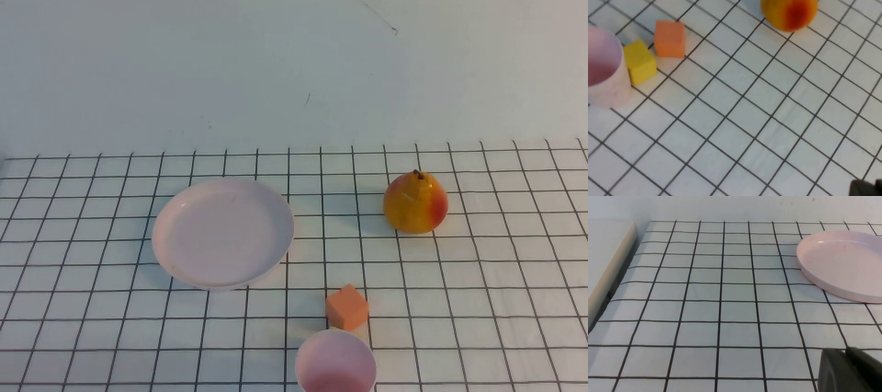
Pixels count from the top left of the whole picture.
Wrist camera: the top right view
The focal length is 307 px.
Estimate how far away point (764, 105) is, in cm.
43.5
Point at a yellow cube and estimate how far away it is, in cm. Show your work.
Location: (640, 61)
Opposite edges: (635, 41), (645, 79)
Size in pixels = sqrt((645 - 635)^2 + (79 - 41)^2) = 39 px
Real size: about 5.0 cm
Distance = focal length * real size / size in pixels = 307 * 5.0 / 39 = 39.4 cm
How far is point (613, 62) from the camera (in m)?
0.399
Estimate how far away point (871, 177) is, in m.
0.422
